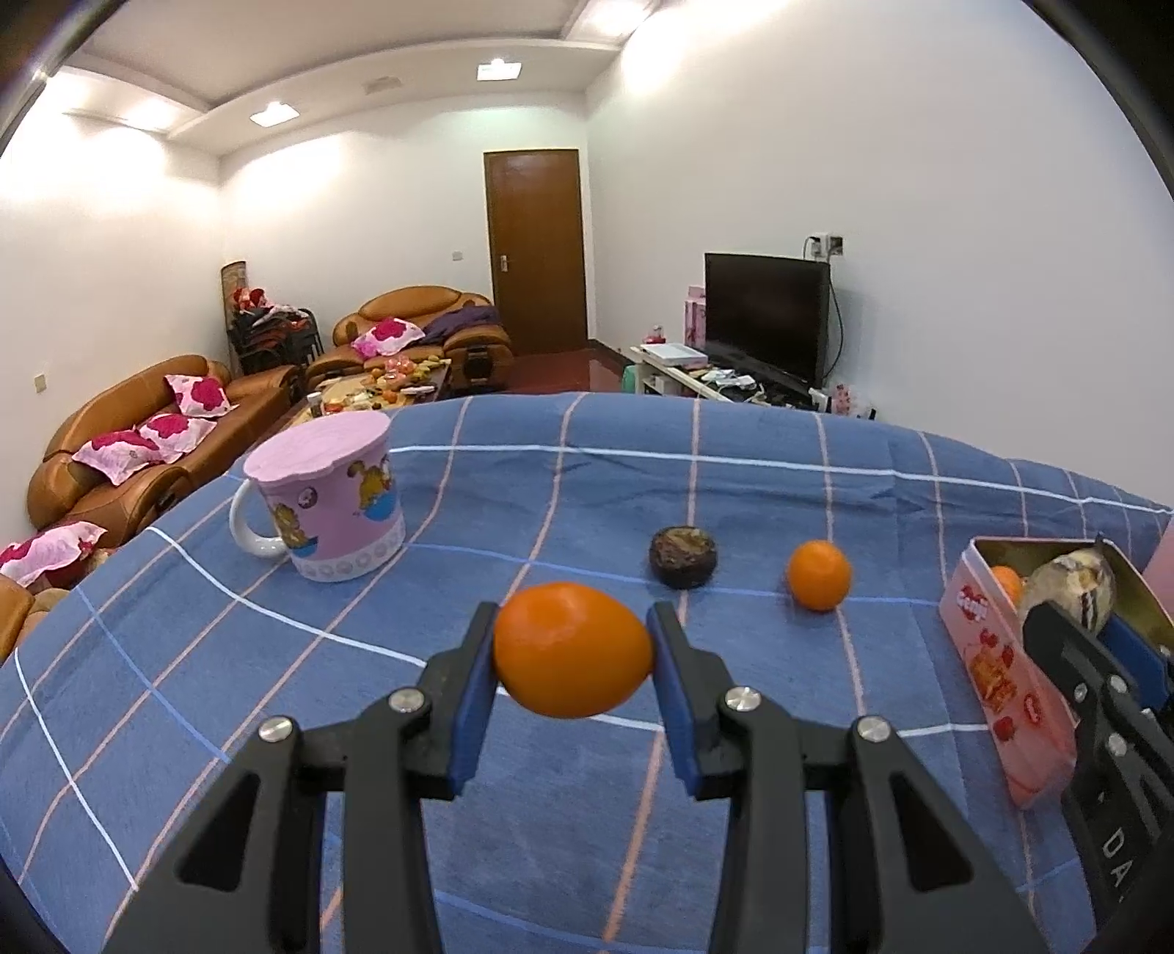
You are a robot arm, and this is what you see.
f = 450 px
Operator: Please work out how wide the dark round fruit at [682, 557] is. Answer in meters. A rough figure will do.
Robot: Approx. 0.04 metres.
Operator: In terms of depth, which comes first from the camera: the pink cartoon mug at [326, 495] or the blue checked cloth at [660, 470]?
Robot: The pink cartoon mug.
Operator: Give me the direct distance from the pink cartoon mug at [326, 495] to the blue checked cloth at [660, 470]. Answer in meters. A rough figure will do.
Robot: Approx. 0.20 metres.
